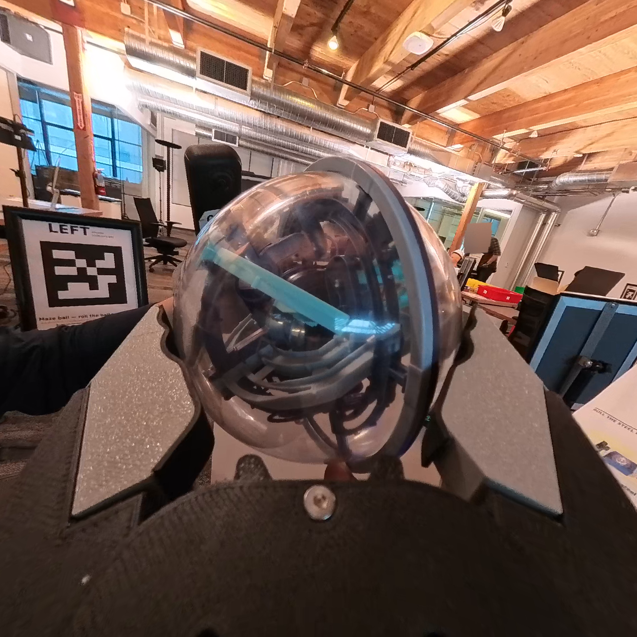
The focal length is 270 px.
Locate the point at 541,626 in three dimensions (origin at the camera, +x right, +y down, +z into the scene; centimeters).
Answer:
(3.1, 4.3, 3.7)

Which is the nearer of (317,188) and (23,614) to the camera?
(23,614)

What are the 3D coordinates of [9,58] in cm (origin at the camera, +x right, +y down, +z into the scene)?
(-478.9, -403.3, 414.1)

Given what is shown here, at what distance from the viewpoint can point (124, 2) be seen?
3456mm

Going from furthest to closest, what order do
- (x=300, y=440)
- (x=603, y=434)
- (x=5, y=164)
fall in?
(x=5, y=164), (x=603, y=434), (x=300, y=440)

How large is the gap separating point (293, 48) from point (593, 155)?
5684mm

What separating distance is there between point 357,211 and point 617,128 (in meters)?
6.55

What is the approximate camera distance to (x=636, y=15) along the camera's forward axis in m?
2.10

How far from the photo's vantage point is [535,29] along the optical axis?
2.80 metres

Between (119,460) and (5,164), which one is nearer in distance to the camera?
(119,460)

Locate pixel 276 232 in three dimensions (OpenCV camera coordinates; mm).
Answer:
(-17, -35, 110)

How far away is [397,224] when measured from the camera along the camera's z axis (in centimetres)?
9.4

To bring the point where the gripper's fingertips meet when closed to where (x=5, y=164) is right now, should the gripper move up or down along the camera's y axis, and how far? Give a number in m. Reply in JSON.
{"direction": "up", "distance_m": 2.418}

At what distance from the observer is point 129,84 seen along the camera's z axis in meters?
4.92

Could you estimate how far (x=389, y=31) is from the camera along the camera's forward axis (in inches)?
124.04

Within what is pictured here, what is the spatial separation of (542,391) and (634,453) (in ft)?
1.64

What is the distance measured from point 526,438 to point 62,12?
6.14 m

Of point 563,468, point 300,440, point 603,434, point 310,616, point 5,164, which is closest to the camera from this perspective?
point 310,616

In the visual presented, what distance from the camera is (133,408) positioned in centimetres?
7.2

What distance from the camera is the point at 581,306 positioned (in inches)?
25.12

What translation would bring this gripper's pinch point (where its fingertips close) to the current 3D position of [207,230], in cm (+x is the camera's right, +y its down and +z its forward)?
(-4.8, -2.5, -3.6)

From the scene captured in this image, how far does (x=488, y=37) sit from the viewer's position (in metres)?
3.06

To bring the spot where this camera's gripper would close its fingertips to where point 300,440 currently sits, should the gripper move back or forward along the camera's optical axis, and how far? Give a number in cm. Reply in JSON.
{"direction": "back", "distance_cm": 4.6}

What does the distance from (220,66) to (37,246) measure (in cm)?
432.7

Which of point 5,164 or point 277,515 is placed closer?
point 277,515

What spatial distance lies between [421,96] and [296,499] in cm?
605.8

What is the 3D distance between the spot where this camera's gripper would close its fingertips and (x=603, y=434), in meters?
0.53
